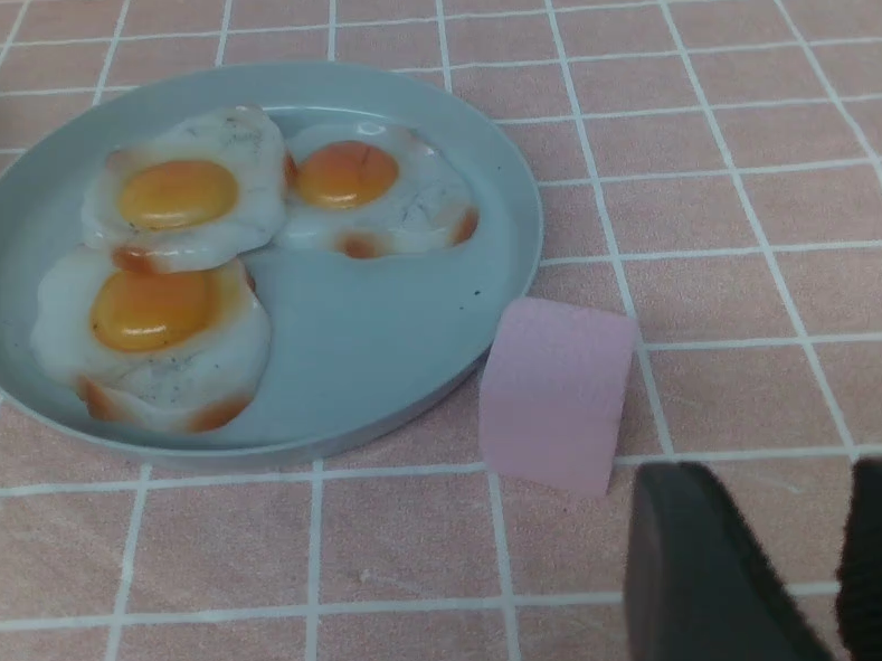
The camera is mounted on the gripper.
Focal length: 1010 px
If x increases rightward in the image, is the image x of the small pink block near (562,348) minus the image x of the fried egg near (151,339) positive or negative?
positive
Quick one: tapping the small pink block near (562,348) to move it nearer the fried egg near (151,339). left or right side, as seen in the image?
right
